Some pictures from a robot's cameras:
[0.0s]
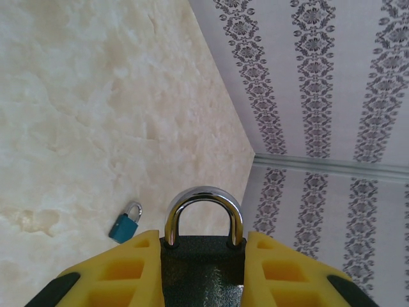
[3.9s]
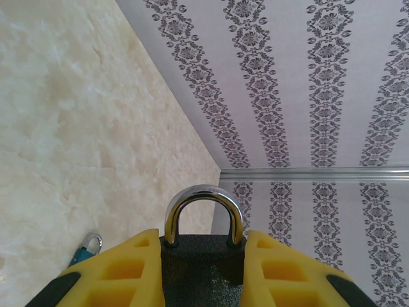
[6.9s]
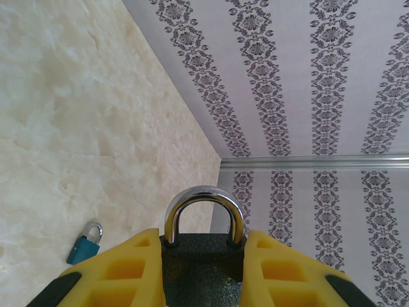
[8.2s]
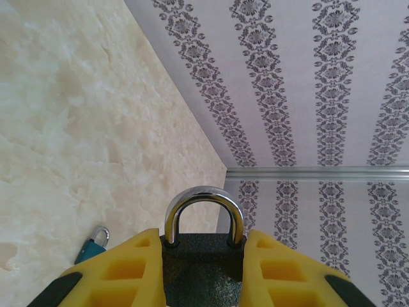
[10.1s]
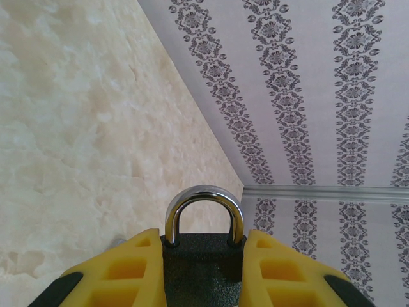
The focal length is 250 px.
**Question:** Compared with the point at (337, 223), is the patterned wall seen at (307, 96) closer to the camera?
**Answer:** Yes.

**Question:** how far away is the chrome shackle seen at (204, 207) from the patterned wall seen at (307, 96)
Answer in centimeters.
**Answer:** Estimated: 35.6 cm.

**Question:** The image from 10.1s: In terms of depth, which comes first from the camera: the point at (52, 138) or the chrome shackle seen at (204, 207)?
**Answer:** Should be the point at (52, 138).

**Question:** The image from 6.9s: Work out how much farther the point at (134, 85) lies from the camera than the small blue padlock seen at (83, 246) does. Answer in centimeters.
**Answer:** Approximately 12.7 cm.

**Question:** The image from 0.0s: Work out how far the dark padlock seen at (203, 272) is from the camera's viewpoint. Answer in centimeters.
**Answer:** Looks like 8.4 cm.

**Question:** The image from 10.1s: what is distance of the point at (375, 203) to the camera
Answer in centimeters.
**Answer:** That's 75.2 cm.

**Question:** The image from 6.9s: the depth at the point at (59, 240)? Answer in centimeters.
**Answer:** Looks like 31.6 cm.

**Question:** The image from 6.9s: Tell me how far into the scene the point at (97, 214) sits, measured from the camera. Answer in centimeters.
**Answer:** 37.4 cm from the camera.

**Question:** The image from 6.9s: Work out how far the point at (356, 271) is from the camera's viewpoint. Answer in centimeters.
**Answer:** The camera is 65.3 cm from the point at (356, 271).

